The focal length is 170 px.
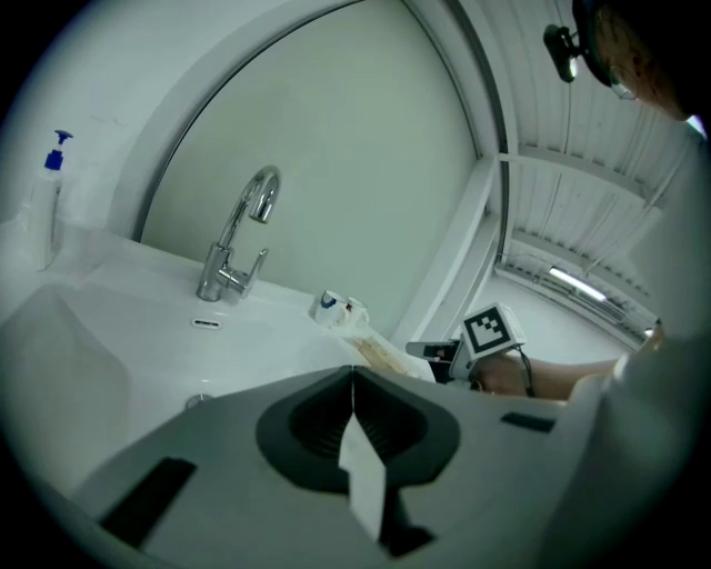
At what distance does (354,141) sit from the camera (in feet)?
1.68

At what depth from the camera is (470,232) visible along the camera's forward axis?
48.91 inches

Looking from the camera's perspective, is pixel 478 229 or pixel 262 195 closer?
pixel 262 195

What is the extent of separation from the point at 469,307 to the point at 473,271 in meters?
0.92

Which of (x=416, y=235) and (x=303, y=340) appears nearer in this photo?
(x=303, y=340)

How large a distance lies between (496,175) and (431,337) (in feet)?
6.92

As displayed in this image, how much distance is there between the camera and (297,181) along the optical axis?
46.3 cm

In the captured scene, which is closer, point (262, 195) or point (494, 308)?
point (262, 195)

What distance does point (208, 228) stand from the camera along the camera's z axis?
0.36 meters

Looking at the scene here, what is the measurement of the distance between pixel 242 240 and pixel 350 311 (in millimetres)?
398

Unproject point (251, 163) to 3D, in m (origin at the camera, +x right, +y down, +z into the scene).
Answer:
(-0.285, -0.330, 0.360)

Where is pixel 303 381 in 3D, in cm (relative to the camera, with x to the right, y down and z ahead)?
(-2.8, 5.3, 8.0)

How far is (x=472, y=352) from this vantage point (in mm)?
189

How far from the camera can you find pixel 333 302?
459 mm

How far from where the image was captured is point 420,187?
33.37 inches

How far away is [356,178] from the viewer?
0.59 meters

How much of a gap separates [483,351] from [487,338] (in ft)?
0.06

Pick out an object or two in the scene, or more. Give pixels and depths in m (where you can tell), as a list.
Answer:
- chrome faucet (211, 273): 0.247 m
- pump bottle (50, 190)
